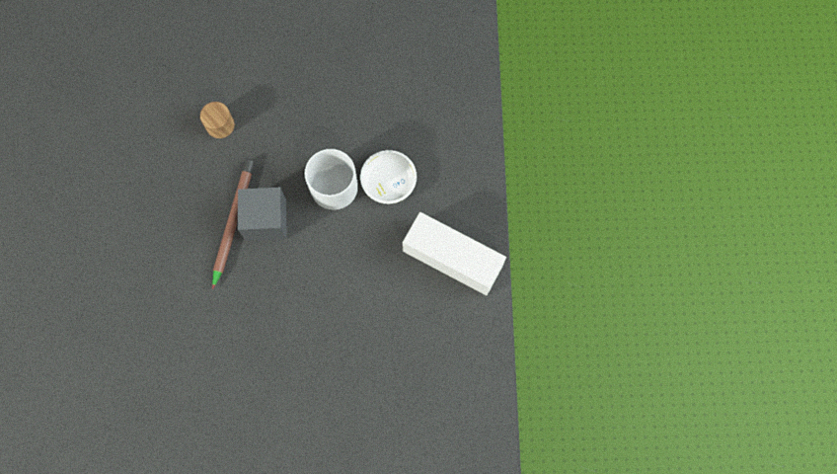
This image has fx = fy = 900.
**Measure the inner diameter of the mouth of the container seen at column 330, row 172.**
45 millimeters.

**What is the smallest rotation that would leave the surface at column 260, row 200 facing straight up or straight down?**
0°.

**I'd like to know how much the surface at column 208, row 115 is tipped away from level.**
0°.

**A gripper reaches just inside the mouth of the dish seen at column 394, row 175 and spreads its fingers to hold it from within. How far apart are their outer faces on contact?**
51 millimeters.

